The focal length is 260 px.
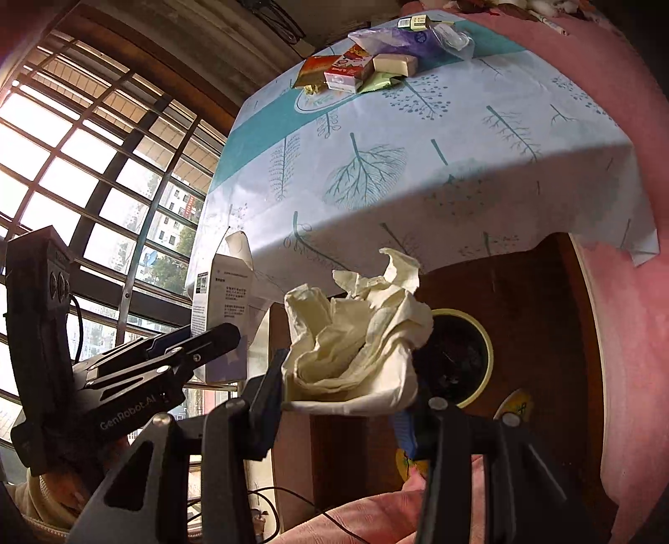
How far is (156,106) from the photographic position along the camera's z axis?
0.557 meters

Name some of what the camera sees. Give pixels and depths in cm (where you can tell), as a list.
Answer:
- crumpled cream paper wad (359, 342): 9.3 cm
- yellow slipper (512, 408)

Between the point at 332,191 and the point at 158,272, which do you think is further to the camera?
the point at 158,272

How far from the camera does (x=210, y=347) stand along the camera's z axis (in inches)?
5.56

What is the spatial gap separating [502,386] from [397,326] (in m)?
0.766

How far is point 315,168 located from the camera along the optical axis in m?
0.288

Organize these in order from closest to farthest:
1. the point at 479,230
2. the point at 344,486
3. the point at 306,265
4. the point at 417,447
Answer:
1. the point at 417,447
2. the point at 479,230
3. the point at 306,265
4. the point at 344,486

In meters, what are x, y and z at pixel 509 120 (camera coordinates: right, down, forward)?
(0.172, -0.166, 0.168)

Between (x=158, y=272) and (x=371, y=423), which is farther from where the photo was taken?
(x=371, y=423)

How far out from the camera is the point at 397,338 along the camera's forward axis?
8.6cm

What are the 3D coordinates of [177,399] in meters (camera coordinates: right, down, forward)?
(-0.075, 0.053, 0.096)

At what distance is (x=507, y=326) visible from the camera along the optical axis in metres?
0.657

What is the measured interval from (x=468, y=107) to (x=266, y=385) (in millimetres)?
307

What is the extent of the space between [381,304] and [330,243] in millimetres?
181

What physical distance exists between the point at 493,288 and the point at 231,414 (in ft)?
2.766

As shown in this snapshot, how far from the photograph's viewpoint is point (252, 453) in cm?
6.2

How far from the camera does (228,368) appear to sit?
165 mm

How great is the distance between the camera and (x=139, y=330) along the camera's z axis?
19.20 inches
